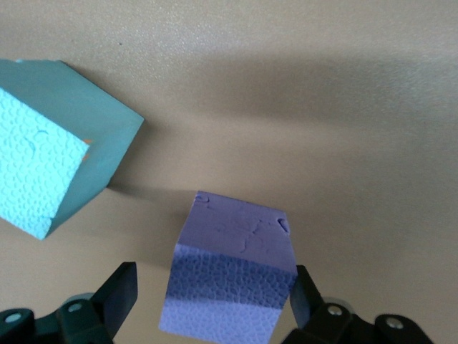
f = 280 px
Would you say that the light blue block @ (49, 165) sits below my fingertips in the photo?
No.
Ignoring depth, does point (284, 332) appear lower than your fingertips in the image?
Yes.
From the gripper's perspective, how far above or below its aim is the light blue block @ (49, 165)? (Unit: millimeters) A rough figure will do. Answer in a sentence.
Move 70 millimeters up.
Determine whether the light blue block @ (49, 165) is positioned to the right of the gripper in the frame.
No
